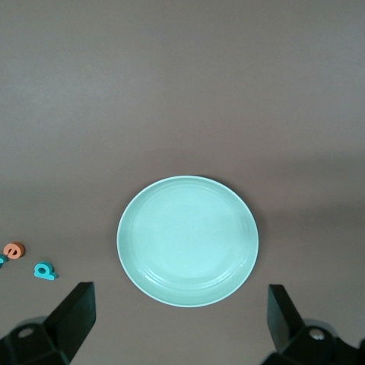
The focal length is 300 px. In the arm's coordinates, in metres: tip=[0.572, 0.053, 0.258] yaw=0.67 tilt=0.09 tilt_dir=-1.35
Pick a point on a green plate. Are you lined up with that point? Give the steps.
Green plate: pixel (187, 241)
Going straight down, the gripper lands at: (200, 190)
Error right in the image: about -0.021 m
Error up in the image: about -0.078 m
Image right, in the arm's axes = (cos(yaw), sin(yaw)) = (cos(0.67), sin(0.67)) = (0.784, 0.621)
Image up, in the arm's axes = (-sin(yaw), cos(yaw)) = (-0.621, 0.784)
Move = error right * image right + error up * image up = -0.021 * (0.784, 0.621) + (-0.078) * (-0.621, 0.784) = (0.032, -0.074) m
New position = tip + move = (0.572, 0.053) + (0.032, -0.074) = (0.604, -0.021) m
Length of the move = sqrt(0.032^2 + (-0.074)^2) = 0.081 m
Lined up (within 0.02 m)? 0.081 >= 0.02, so no
